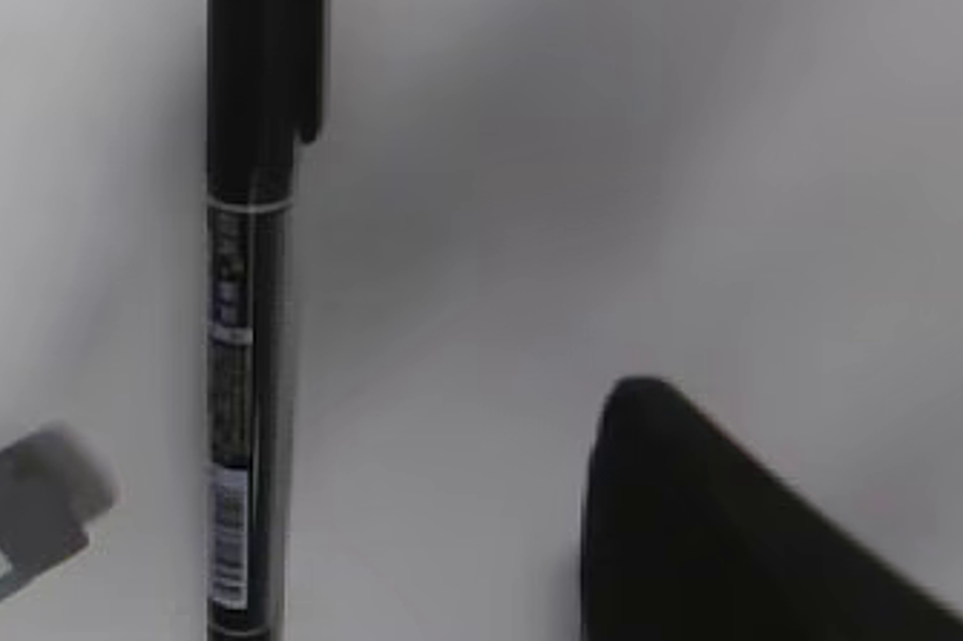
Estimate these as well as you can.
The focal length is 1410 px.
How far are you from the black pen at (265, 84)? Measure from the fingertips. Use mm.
It measures 61 millimetres.

